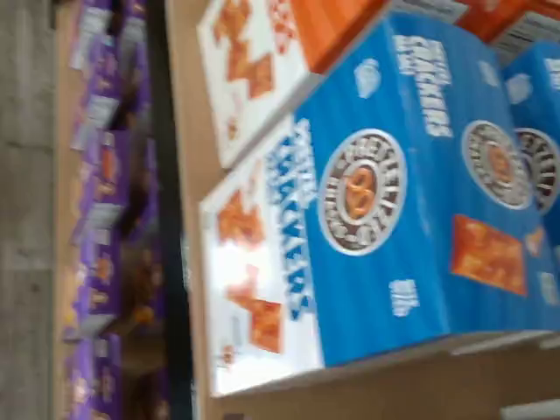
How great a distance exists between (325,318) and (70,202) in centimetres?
88.5

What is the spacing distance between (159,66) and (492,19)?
0.287 meters

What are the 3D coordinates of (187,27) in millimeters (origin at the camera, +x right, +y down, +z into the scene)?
(-87, -168, 464)

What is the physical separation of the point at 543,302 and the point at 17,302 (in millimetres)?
979

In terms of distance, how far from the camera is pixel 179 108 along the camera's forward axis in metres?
0.428

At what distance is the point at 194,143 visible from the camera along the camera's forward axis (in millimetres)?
421

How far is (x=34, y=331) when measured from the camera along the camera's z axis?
0.970 meters

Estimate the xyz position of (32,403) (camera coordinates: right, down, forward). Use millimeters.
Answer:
(-443, 321, 924)

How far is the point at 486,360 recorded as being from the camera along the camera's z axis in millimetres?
478

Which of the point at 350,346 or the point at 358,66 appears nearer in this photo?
the point at 350,346

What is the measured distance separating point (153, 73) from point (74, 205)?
58.0cm

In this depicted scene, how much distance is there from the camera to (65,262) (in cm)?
97.2

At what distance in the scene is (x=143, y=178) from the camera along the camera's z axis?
3.155ft

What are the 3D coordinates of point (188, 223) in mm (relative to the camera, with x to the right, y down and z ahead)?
(-74, 3, 392)

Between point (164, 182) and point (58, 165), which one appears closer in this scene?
point (164, 182)

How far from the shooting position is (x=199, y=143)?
424mm

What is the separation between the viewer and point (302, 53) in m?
0.328

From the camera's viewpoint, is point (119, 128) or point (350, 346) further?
point (119, 128)

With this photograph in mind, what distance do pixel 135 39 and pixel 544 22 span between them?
83.0cm

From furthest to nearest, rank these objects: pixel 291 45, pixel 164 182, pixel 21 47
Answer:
pixel 21 47
pixel 164 182
pixel 291 45

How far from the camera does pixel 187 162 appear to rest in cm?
41.1

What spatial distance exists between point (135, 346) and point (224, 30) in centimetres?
71.2

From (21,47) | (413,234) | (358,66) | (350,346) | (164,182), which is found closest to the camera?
(413,234)
